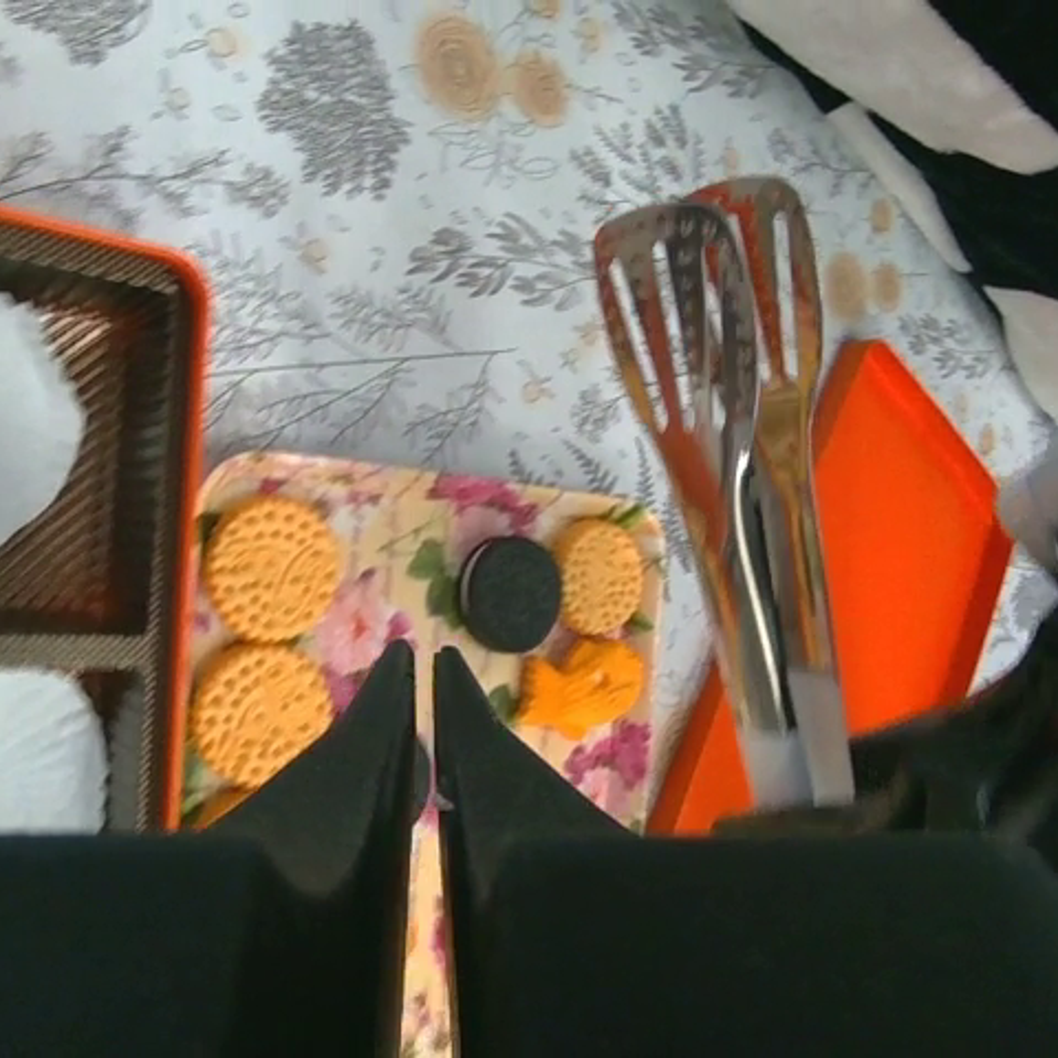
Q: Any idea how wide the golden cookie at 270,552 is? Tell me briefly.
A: 1.8 in, roughly.
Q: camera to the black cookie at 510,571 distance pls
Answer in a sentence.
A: The black cookie at 510,571 sits about 14.5 in away.
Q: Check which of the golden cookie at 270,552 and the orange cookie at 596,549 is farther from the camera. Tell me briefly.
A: Probably the orange cookie.
